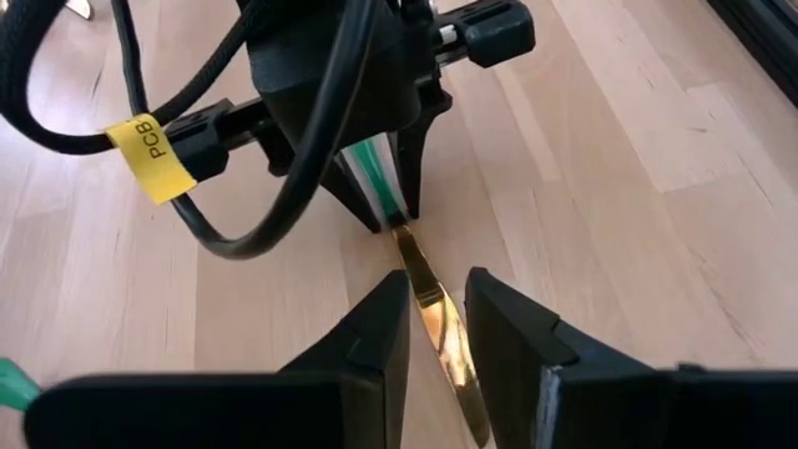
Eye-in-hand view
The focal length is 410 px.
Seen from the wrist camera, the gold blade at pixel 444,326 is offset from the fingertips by 0.5 in to the right.
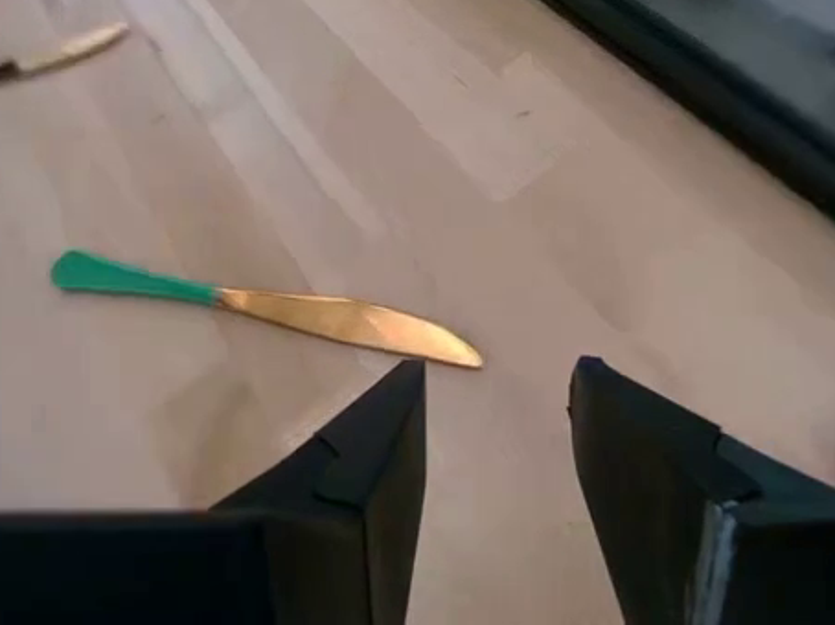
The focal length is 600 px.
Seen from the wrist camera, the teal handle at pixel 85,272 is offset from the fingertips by 7.6 in to the left.
